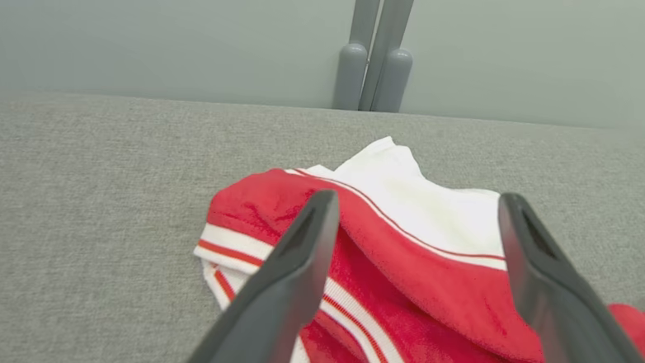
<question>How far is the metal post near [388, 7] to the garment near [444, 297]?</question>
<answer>450 mm</answer>
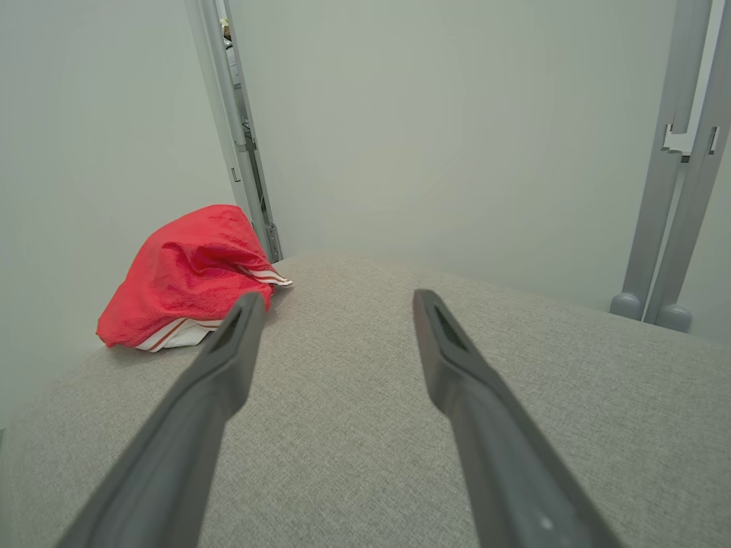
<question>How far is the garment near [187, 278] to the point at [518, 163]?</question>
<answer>580 mm</answer>
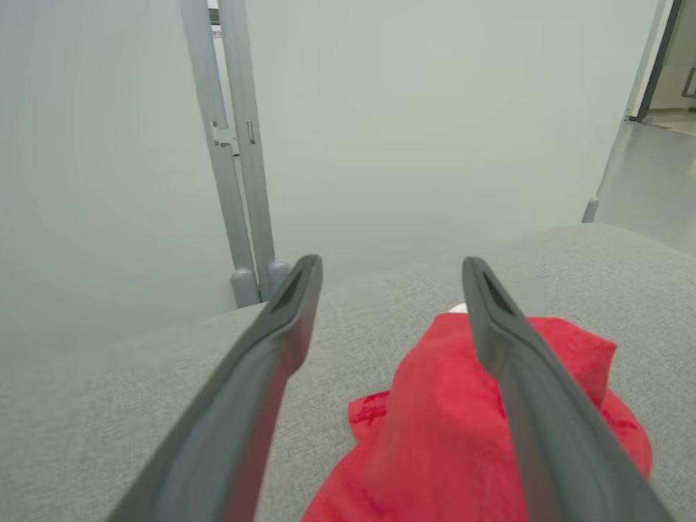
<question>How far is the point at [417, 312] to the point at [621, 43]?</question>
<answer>828 mm</answer>
